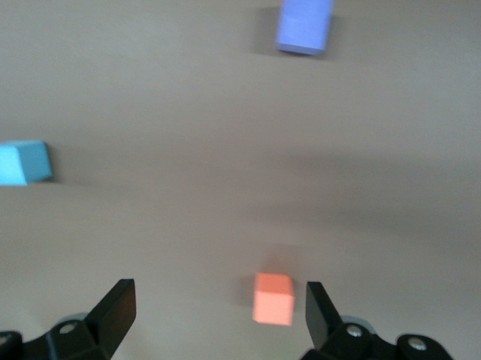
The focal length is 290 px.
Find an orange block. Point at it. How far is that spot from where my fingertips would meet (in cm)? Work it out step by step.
Where the fingertips would meet: pixel (223, 286), depth ≈ 16.4 cm
Orange block: pixel (273, 298), depth ≈ 50.3 cm
Ahead = object depth - fingertip depth = 50.3 - 16.4 = 33.9 cm
Right of the fingertips ≈ 6.4 cm
Down from the fingertips ≈ 14.4 cm
Straight-line distance = √(ahead² + right² + down²) = √(33.9² + 6.4² + 14.4²) = 37.4 cm
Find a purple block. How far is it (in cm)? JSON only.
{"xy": [305, 26], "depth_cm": 37.5}
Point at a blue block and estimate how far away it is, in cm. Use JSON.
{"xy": [25, 162], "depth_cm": 46.4}
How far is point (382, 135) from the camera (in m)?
0.467
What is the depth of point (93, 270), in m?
0.575
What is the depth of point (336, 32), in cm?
42.8
